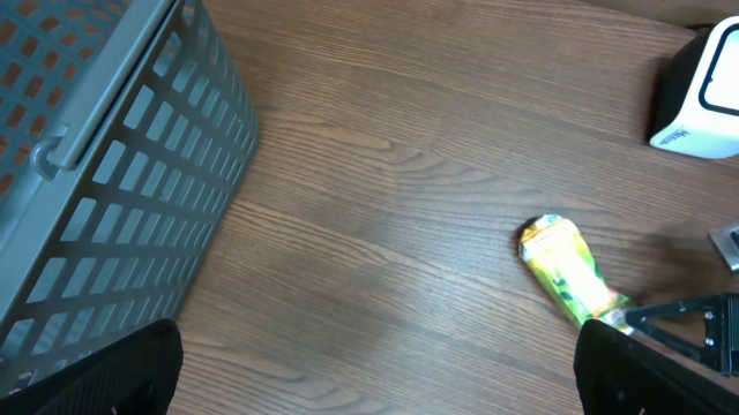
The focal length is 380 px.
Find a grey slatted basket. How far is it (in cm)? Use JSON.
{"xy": [103, 150], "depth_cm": 19.7}
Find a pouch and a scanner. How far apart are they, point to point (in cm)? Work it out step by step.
Pouch: pixel (567, 277), depth ≈ 38.3 cm
Scanner: pixel (699, 98), depth ≈ 38.0 cm
Gap in the image plane ≈ 22.7 cm
Depth gap = 38.3 - 38.0 = 0.3 cm
Total distance = sqrt(gap in the image plane^2 + depth gap^2) = sqrt(22.7^2 + 0.3^2) = 22.7 cm
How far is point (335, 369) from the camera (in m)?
0.415
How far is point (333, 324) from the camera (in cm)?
42.3
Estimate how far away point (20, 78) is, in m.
0.382
